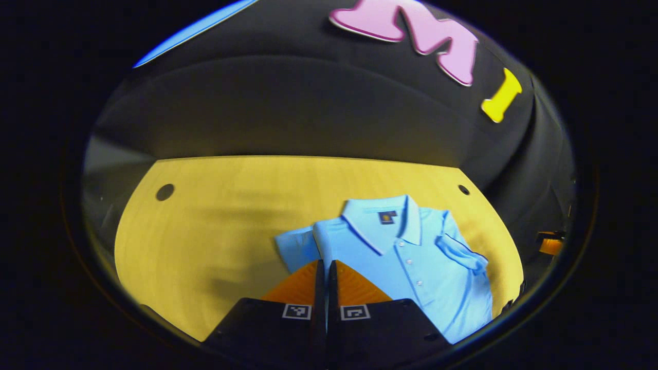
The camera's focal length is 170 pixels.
Between pixel column 283, row 258 and the light blue polo shirt near column 406, row 257, the distance is 19.3 cm.
From the viewpoint of this photo, the wooden table near column 216, row 226 is 21.6 cm away.
Weighing pixel column 438, row 243 against pixel column 321, row 79 for camera distance, the nearer is pixel column 321, row 79.
The light blue polo shirt near column 406, row 257 is at a depth of 23.5 cm.
A string stretched from pixel column 338, row 304 to the wooden table near column 216, row 226 would measure 24.2 cm.
Of pixel column 338, row 304 and pixel column 283, row 258, the camera is closer to pixel column 338, row 304.
The z-distance from the camera to pixel column 405, row 117 is 29.9 cm.
By my estimate, pixel column 432, row 82 is 21.3 cm from the camera.
